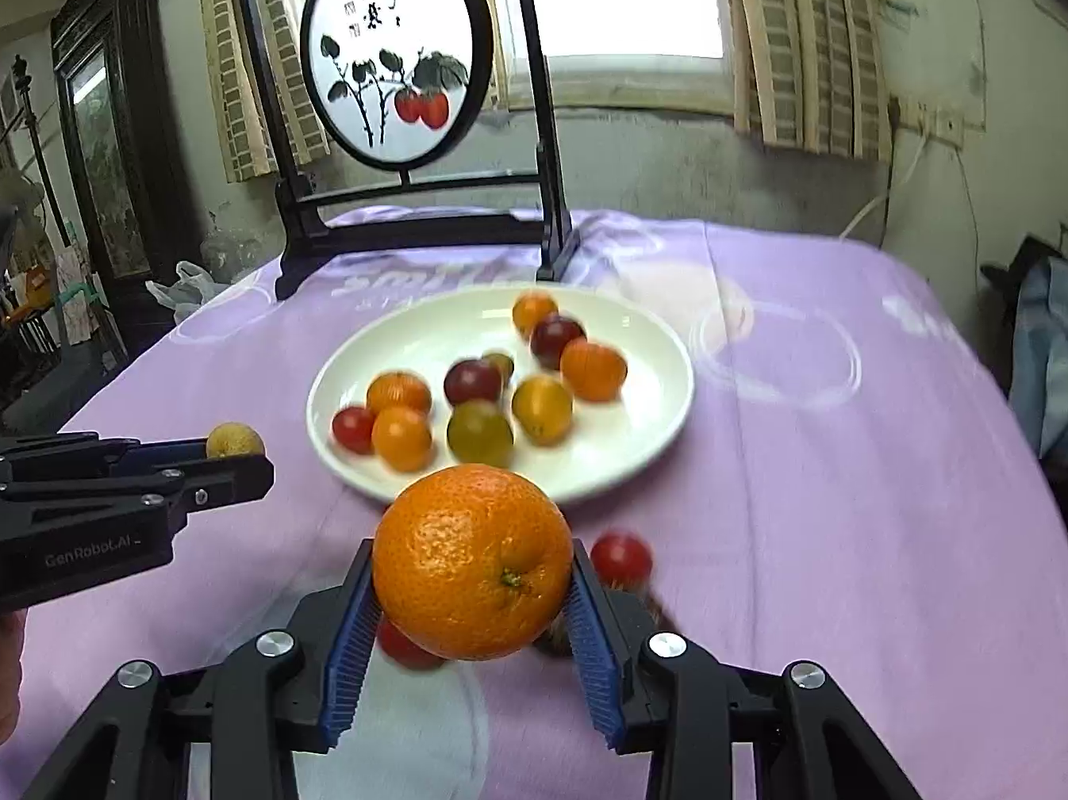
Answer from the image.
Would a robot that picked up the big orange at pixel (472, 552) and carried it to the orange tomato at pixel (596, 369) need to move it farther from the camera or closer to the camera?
farther
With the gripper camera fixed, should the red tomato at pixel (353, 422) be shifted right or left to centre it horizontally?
right
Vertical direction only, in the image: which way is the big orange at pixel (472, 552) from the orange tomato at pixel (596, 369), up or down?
down
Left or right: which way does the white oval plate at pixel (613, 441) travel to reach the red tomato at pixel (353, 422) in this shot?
left
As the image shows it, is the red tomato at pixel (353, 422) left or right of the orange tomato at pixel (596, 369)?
left
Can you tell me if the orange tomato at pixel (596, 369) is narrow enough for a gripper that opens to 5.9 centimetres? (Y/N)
Y
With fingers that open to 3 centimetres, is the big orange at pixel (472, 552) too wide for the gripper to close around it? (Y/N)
Y
